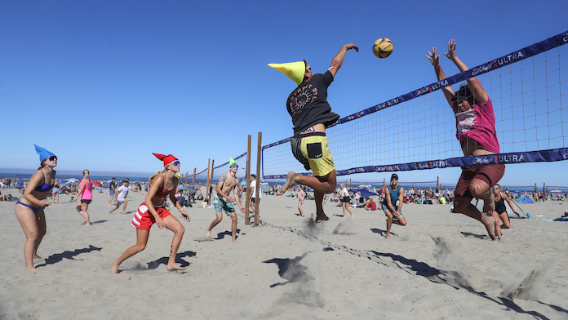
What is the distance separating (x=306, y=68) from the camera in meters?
2.92

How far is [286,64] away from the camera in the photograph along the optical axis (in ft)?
9.15

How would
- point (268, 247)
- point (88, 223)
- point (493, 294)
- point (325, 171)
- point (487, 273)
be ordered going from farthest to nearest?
1. point (88, 223)
2. point (268, 247)
3. point (487, 273)
4. point (493, 294)
5. point (325, 171)

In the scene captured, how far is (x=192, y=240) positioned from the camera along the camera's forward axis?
21.3 ft

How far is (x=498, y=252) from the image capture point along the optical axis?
5598 millimetres

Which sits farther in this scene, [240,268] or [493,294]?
[240,268]

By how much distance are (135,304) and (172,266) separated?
1239 mm

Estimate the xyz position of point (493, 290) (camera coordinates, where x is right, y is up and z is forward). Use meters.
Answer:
(2.43, -1.51, 3.57)

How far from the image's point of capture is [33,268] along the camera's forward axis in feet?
13.2

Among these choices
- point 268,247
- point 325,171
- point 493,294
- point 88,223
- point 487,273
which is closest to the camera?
point 325,171

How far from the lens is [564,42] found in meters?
2.61

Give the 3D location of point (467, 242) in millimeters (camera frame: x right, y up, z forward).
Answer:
(3897, -1762, 6527)

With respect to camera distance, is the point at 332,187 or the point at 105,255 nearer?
the point at 332,187

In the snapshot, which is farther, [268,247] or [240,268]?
[268,247]

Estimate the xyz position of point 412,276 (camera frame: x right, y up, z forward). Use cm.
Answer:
(169, -153, 404)

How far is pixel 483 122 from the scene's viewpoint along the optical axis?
336cm

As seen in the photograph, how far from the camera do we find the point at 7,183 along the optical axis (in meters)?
30.6

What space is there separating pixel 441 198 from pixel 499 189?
683 inches

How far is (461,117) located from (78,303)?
4487 mm

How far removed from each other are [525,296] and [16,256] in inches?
267

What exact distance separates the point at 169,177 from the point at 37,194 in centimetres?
178

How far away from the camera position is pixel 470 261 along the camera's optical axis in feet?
16.1

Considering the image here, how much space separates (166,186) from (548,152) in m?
4.22
